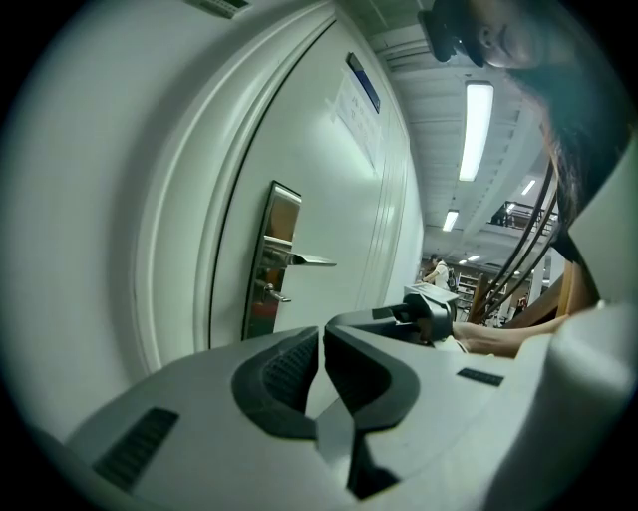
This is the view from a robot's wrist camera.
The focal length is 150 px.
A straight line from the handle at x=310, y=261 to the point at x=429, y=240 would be 440 cm long.
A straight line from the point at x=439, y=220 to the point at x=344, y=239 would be 398 cm long.
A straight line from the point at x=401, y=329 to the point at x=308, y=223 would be 27 cm long.
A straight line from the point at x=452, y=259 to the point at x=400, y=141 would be 452 cm long.
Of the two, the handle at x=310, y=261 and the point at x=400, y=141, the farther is the point at x=400, y=141.
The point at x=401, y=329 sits 14 cm from the camera.
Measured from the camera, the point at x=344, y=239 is 46 cm away.
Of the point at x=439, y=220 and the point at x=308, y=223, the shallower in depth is the point at x=308, y=223.
